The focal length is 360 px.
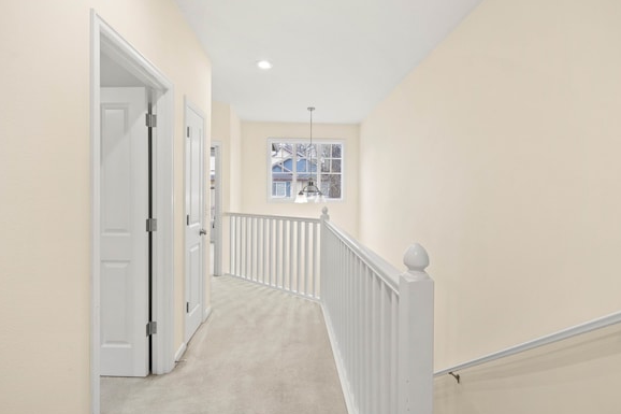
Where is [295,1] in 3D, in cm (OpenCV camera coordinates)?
(-10, -146, 258)

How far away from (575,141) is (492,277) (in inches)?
41.5

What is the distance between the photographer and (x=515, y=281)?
221cm

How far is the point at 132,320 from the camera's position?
7.86 ft

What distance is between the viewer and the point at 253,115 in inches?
242

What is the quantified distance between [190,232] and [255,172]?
12.7 feet

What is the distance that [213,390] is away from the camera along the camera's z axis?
225cm

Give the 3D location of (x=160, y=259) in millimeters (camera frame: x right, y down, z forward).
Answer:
(-996, 351, 2401)

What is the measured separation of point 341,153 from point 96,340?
19.1 feet

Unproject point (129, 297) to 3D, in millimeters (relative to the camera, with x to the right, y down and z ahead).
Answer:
(-1205, 602, 2406)

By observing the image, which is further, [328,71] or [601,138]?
[328,71]

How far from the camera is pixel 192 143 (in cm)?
298

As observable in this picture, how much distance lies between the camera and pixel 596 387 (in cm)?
159

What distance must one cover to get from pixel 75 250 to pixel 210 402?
4.14ft

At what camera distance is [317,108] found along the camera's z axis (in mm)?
5611

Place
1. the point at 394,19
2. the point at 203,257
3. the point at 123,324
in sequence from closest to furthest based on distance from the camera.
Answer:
1. the point at 123,324
2. the point at 394,19
3. the point at 203,257

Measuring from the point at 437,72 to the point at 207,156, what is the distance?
7.64 feet

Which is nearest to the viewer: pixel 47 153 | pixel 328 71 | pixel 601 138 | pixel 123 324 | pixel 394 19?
pixel 47 153

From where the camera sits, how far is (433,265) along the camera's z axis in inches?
132

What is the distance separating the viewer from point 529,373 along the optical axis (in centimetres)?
200

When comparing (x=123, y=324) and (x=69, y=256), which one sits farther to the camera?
(x=123, y=324)

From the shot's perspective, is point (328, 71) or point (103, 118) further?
point (328, 71)

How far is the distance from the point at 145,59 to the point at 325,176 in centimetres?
510
